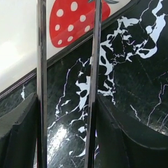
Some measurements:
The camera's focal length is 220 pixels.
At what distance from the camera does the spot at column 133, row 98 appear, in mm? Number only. 246
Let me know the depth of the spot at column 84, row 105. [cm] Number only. 24.6
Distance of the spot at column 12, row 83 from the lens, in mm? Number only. 233
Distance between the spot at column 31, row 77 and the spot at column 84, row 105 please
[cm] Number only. 6.7
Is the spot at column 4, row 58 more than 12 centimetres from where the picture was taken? Yes
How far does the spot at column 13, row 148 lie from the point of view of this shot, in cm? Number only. 8.2
